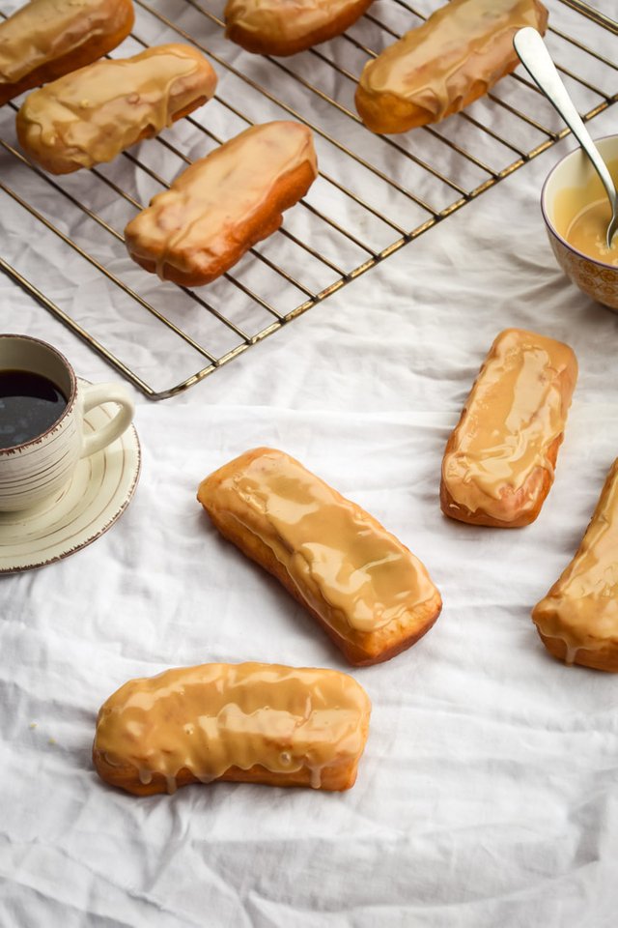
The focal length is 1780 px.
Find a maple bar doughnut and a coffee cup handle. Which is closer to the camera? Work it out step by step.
Maple bar doughnut: pixel (234, 729), depth ≈ 79.4 cm
Coffee cup handle: pixel (114, 423), depth ≈ 88.6 cm
Depths: 79.4 < 88.6
Closer: maple bar doughnut
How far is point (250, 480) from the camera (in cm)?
87.8
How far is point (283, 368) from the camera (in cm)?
96.1
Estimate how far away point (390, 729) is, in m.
0.824
